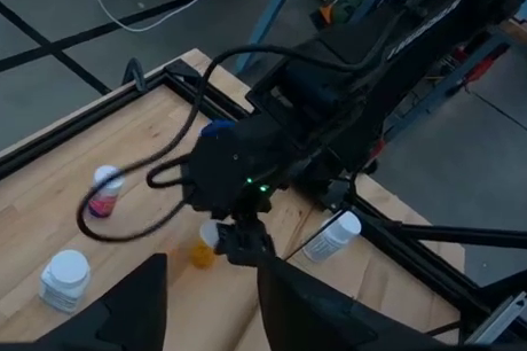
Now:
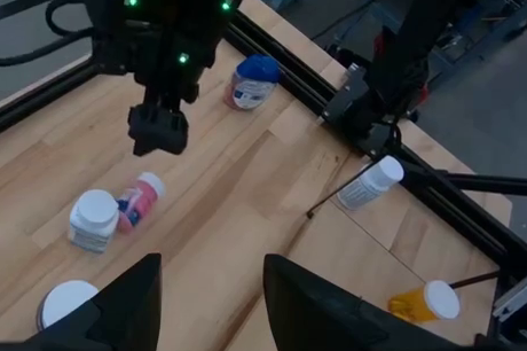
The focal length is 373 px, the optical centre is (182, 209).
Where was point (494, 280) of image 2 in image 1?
[456, 330]
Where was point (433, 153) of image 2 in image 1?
[389, 204]
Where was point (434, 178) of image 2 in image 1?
[391, 229]
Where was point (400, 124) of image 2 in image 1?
[356, 178]
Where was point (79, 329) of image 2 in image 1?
on the gripper
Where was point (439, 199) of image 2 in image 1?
[397, 248]
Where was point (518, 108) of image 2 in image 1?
[464, 156]
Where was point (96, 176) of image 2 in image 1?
[64, 240]
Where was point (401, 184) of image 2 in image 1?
[361, 235]
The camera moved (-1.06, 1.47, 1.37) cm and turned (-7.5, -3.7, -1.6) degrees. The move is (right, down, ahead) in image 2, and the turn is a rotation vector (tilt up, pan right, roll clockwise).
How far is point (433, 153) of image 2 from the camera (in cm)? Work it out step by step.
Same point in image 1: (389, 204)
Lens distortion: small
Corrected for the turn = (389, 204) rotated by (7.5, 3.7, 1.6) degrees = (425, 160)
Parallax in x = 425 − 433 = -8 px, too small to triangulate
Depth by eye ≈ 75.4 cm
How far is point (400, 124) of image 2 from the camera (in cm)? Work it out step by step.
Same point in image 1: (356, 178)
Lens distortion: small
Corrected for the turn = (356, 178) rotated by (7.5, 3.7, 1.6) degrees = (392, 132)
Parallax in x = 392 − 400 = -8 px, too small to triangulate
Depth by eye ≈ 76.7 cm
